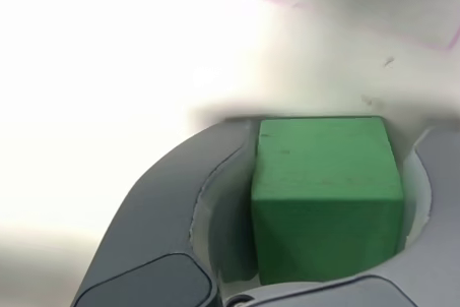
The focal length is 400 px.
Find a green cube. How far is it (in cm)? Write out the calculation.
Position in the image: (326, 190)
Edge pixels: (251, 202), (403, 197)
Size in the image = sqrt((403 - 251)**2 + (202 - 197)**2) = 152 px
Real size ~ 3.8 cm
Depth = focal length * real size / size in the image = 400 * 3.8 / 152 = 10.0 cm
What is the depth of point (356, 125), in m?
0.129
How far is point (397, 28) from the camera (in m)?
0.117
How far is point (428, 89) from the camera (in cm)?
12.7
